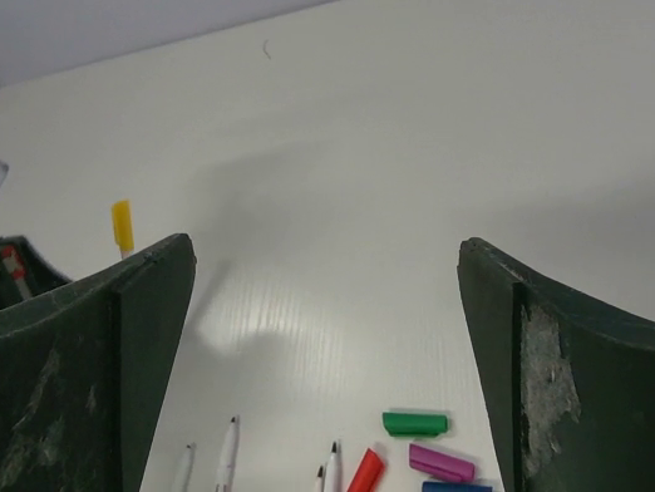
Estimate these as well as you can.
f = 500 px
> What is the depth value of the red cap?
about 0.312 m
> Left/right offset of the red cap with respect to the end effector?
right: 0.019 m
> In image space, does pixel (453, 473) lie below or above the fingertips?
below
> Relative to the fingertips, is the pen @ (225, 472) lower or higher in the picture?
lower
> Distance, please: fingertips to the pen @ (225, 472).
about 0.280 m
